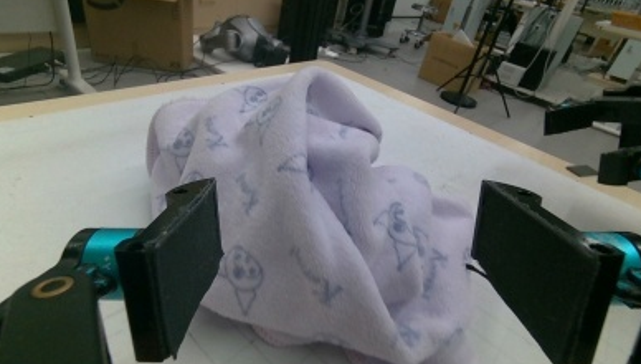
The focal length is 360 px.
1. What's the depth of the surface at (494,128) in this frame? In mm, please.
about 2274 mm
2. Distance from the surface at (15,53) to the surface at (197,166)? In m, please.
about 2.391 m
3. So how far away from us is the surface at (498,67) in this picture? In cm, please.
about 296.1 cm
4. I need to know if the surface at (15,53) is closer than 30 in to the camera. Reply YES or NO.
NO
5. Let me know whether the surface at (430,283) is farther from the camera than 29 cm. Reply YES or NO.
NO
